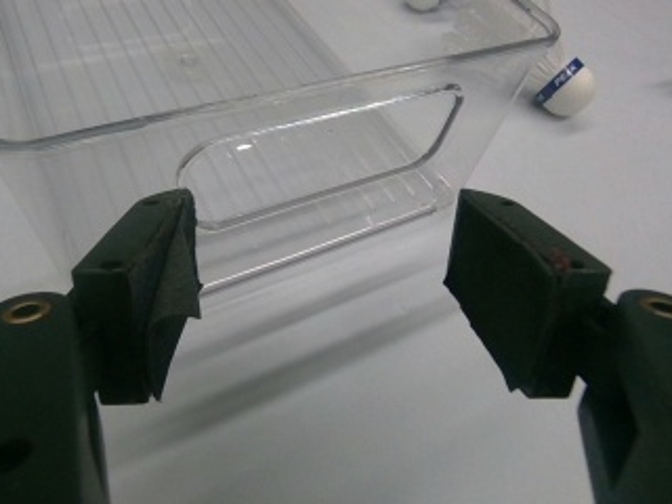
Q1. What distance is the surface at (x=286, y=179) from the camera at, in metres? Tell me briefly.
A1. Maybe 0.187 metres.

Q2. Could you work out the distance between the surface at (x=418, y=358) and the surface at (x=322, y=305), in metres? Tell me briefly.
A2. ~0.037 metres

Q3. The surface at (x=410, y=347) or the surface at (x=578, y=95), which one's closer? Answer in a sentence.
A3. It looks like the surface at (x=410, y=347) is nearer.

